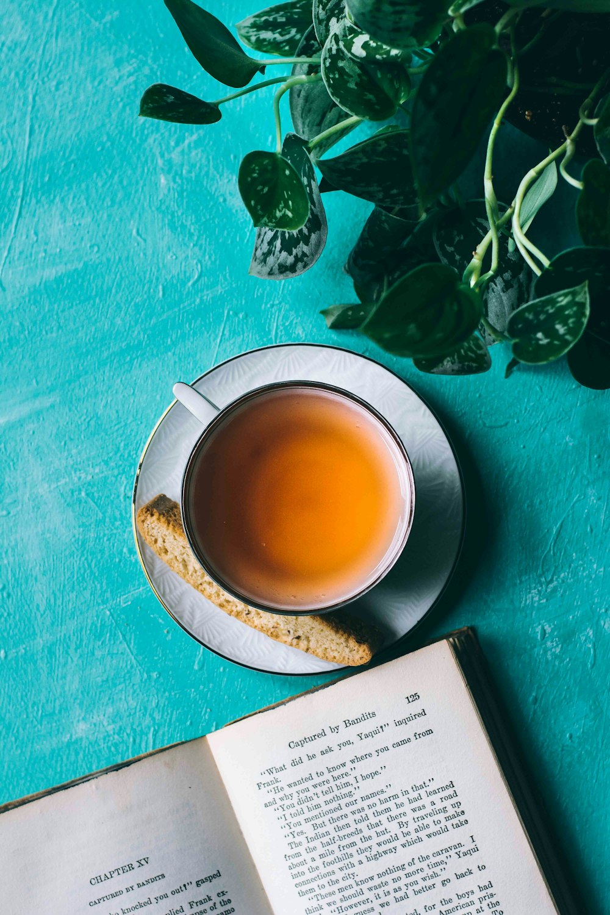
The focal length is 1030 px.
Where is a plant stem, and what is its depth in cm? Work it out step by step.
Position in the image: (490, 155)
Edge pixels: (490, 270), (512, 10)
Span in the image = sqrt((512 - 490)^2 + (270 - 10)^2) = 261 px
Physical span: about 9.5 cm
Distance from the camera = focal length * physical span / span in the image = 1030 * 9.5 / 261 = 37.5 cm
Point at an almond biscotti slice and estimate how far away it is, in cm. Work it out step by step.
Position in the image: (283, 629)
Edge pixels: (136, 523), (366, 662)
Span in the image = sqrt((366 - 136)^2 + (662 - 523)^2) = 269 px
Physical span: about 12.2 cm
Distance from the camera = focal length * physical span / span in the image = 1030 * 12.2 / 269 = 46.7 cm
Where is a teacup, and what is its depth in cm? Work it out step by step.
Position in the image: (294, 496)
Edge pixels: (174, 390), (386, 573)
Span in the image = sqrt((386 - 174)^2 + (573 - 390)^2) = 280 px
Physical span: about 12.4 cm
Distance from the camera = focal length * physical span / span in the image = 1030 * 12.4 / 280 = 45.6 cm
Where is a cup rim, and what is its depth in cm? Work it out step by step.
Position in the image: (221, 419)
Edge pixels: (255, 607), (332, 384)
Span in the image = sqrt((332 - 255)^2 + (607 - 384)^2) = 236 px
Physical span: about 10.0 cm
Distance from the camera = focal length * physical span / span in the image = 1030 * 10.0 / 236 = 43.6 cm
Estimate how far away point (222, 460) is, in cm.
45.3
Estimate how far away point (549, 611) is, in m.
0.49
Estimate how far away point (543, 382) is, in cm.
49.2
